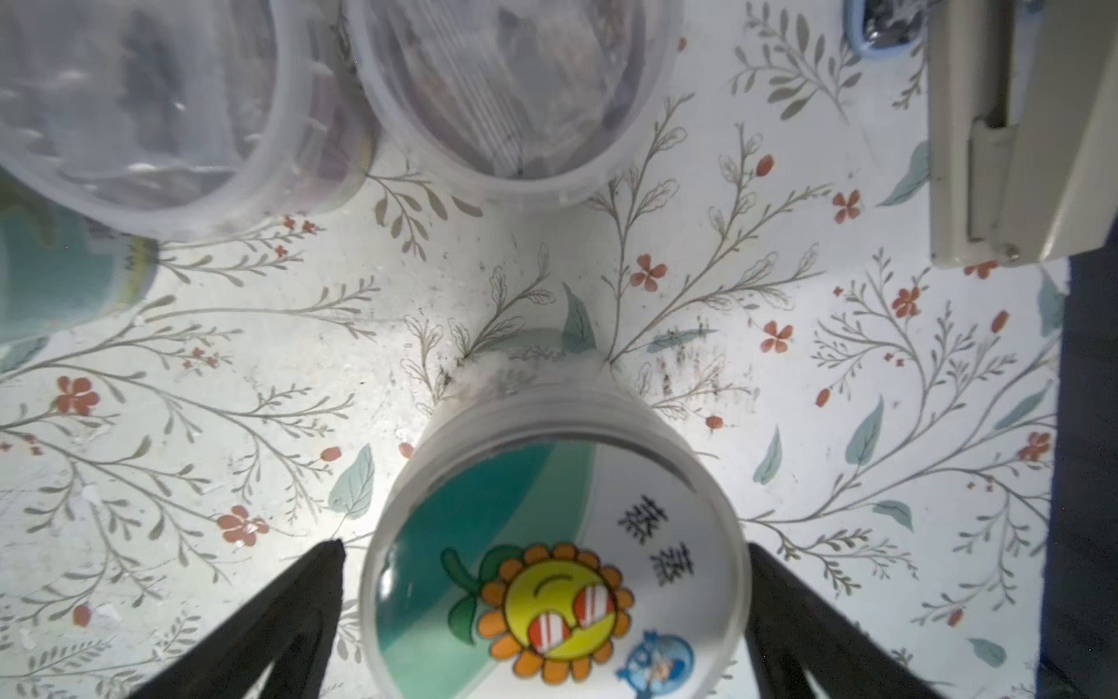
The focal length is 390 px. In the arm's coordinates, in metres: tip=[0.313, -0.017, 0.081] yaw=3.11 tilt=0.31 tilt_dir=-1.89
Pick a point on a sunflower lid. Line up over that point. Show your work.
Sunflower lid: pixel (558, 580)
Where the gripper would land: (545, 567)
Error right in the image: about 0.001 m
Error up in the image: about 0.010 m, ignoring height (the point only appears below the landing spot because of the viewpoint)
Image right, in the arm's axes = (cos(yaw), sin(yaw)) = (cos(3.11), sin(3.11)) = (-1.000, 0.032)
Image up, in the arm's axes = (-sin(yaw), cos(yaw)) = (-0.032, -1.000)
Move = error right * image right + error up * image up = 0.001 * (-1.000, 0.032) + 0.010 * (-0.032, -1.000) = (-0.001, -0.010) m
New position = tip + move = (0.313, -0.017) + (-0.001, -0.010) = (0.312, -0.027) m
Length of the move = sqrt((-0.001)^2 + (-0.010)^2) = 0.010 m
Lined up to begin with (within 0.02 m)? 0.010 < 0.02, so yes
